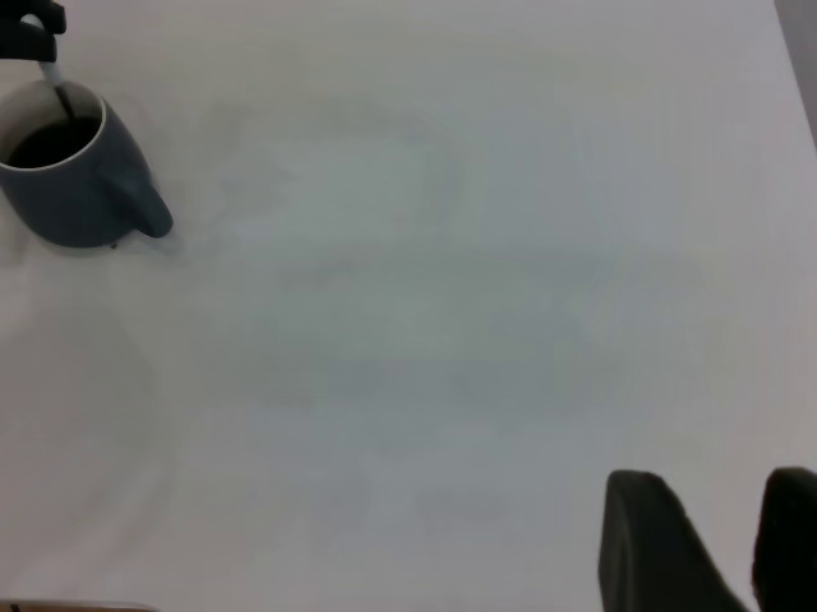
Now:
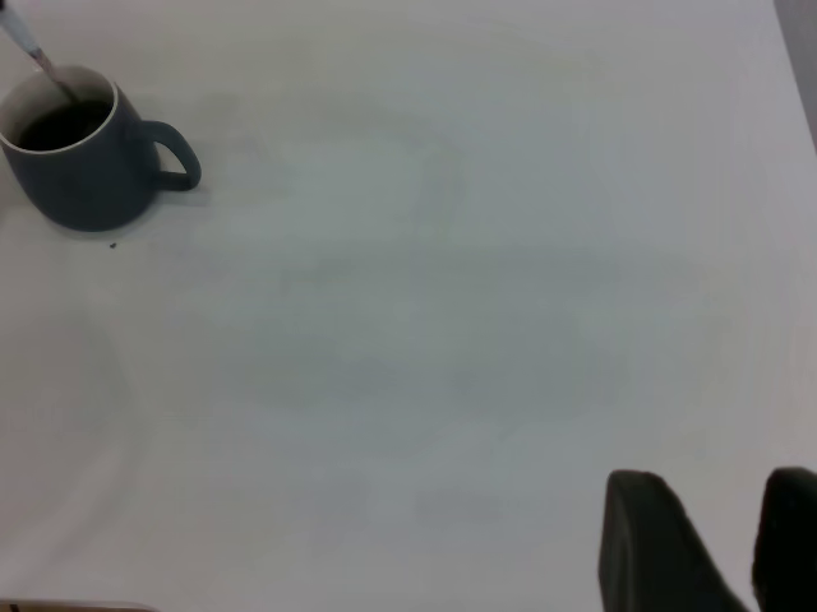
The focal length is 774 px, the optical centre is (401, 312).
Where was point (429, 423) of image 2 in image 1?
[425, 431]
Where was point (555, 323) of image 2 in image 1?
[549, 327]
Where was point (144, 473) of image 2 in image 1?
[141, 488]
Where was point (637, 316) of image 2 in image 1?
[631, 319]
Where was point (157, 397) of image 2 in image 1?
[152, 411]
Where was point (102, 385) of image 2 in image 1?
[97, 401]
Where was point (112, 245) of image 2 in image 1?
[109, 256]
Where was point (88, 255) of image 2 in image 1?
[81, 271]
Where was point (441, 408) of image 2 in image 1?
[437, 415]
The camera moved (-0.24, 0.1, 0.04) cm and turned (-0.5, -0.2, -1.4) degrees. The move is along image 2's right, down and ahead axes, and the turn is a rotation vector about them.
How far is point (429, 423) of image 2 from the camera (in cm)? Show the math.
Match in image 1: (425, 431)
Lens distortion: small
Without the rotation = (425, 431) rotated by (0.5, 0.2, 1.4) degrees = (425, 425)
Parallax in x = 425 - 429 = -4 px, too small to triangulate
Estimated depth ~ 48.2 cm
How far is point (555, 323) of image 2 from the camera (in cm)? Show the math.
Match in image 1: (549, 327)
Lens distortion: small
Without the rotation = (549, 327) rotated by (0.5, 0.2, 1.4) degrees = (551, 324)
Parallax in x = 551 - 555 = -4 px, too small to triangulate
Estimated depth ~ 51.7 cm
